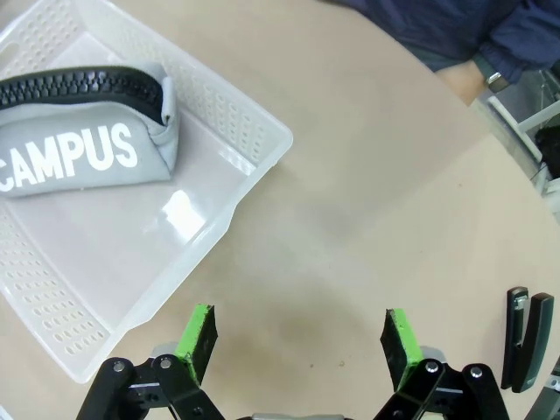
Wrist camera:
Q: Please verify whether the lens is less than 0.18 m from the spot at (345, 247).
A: No.
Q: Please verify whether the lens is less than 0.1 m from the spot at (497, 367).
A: No.
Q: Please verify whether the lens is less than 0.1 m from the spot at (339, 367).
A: No.
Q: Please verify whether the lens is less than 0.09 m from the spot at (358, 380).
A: No.
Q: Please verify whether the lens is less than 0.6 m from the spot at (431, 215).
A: Yes.
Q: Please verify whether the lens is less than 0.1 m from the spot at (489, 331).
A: No.
